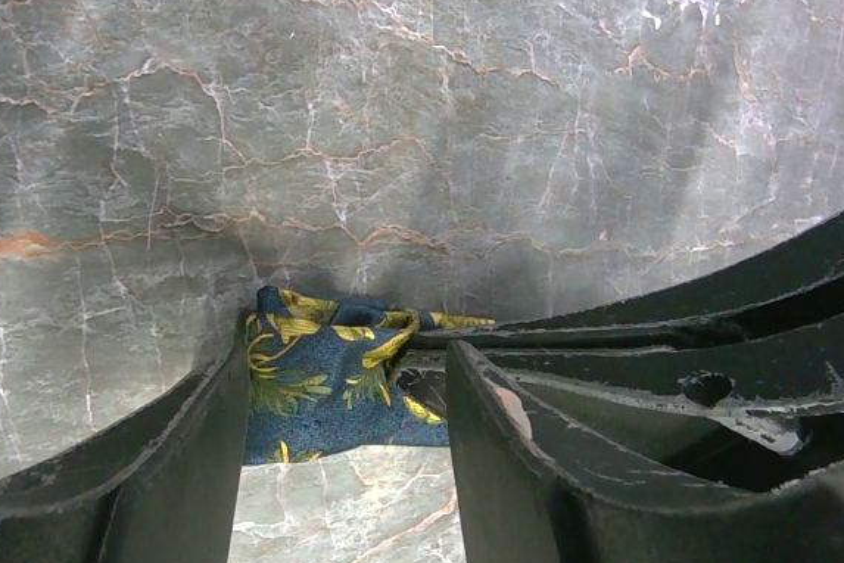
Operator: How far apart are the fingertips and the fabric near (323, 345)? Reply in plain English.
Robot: The fabric near (323, 345) sits 14 millimeters from the gripper's fingertips.
